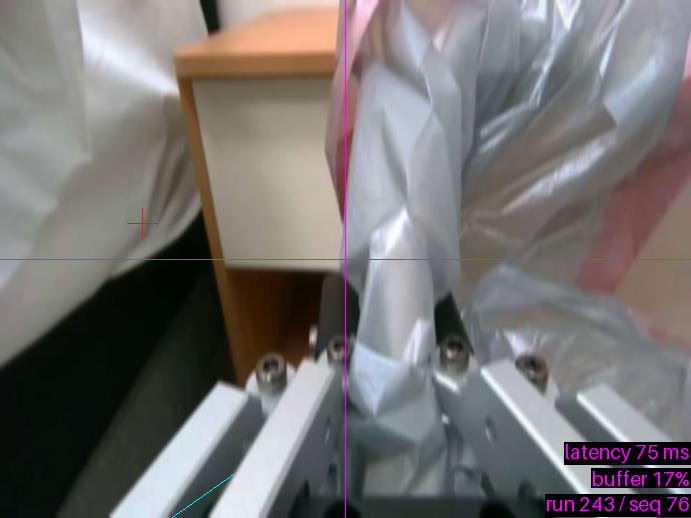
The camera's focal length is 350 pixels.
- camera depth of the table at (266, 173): 32.9 cm
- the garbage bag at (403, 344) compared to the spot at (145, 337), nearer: the garbage bag at (403, 344)
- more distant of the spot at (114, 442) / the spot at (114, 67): the spot at (114, 442)
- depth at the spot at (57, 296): 24.9 cm
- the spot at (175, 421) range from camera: 53.3 cm
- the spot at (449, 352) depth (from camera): 9.9 cm
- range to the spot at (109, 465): 38.4 cm
